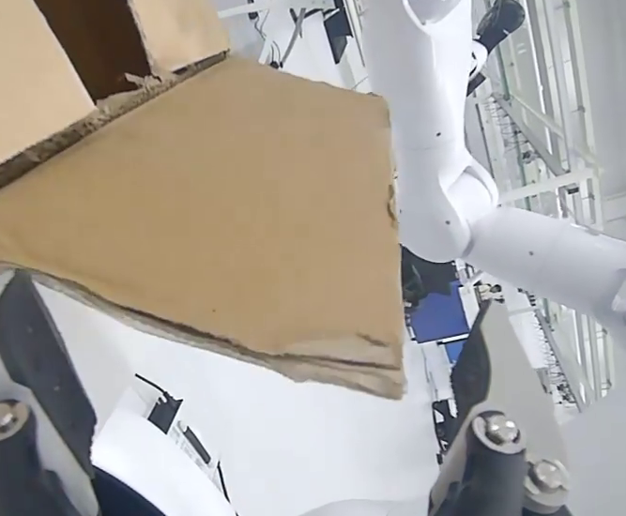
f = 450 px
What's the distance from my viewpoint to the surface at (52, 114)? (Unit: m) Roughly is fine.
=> That's 0.14 m.
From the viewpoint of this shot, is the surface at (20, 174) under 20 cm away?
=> Yes.
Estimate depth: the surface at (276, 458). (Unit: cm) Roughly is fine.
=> It's roughly 202 cm from the lens.
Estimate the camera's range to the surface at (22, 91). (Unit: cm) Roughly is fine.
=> Its depth is about 13 cm.
